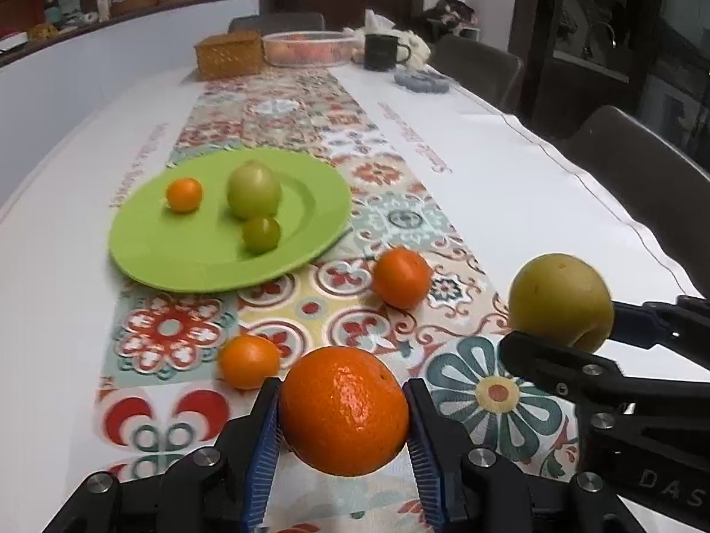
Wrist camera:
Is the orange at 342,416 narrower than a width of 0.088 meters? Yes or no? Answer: Yes
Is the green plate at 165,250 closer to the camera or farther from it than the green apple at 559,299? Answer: Farther
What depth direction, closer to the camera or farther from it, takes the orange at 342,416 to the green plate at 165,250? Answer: Farther
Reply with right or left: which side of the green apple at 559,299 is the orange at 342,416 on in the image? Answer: Left
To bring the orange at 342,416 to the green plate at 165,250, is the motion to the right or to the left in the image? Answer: Left
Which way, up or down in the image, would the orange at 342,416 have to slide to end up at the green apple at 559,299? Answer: Up
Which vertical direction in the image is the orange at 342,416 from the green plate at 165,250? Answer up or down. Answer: Down
